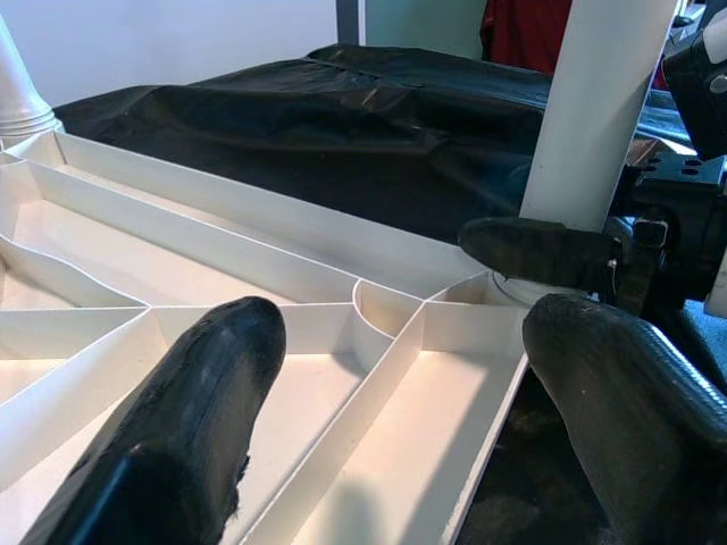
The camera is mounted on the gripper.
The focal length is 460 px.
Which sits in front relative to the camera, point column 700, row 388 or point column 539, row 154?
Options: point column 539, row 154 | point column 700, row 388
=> point column 700, row 388
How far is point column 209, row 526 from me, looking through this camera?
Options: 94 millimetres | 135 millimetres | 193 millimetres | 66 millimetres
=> 66 millimetres
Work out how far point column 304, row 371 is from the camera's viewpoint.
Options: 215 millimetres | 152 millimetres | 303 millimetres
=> 215 millimetres
